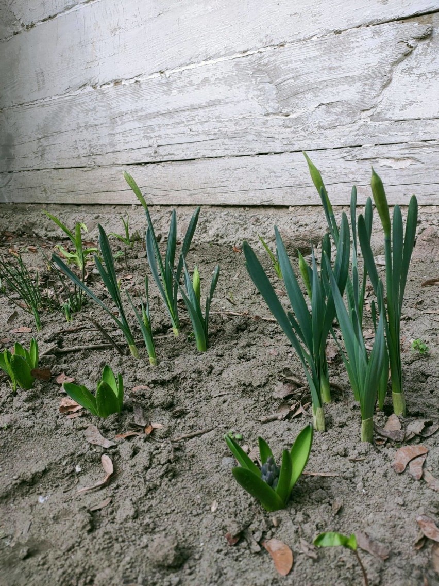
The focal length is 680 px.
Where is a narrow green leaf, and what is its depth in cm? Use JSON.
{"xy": [258, 489], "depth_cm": 53.2}
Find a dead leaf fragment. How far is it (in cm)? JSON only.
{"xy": [106, 477], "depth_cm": 60.4}
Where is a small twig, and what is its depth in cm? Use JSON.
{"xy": [193, 434], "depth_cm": 64.6}
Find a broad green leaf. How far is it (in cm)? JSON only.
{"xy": [300, 453], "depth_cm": 55.5}
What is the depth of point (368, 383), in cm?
56.3
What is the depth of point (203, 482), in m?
0.590
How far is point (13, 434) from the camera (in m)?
0.666
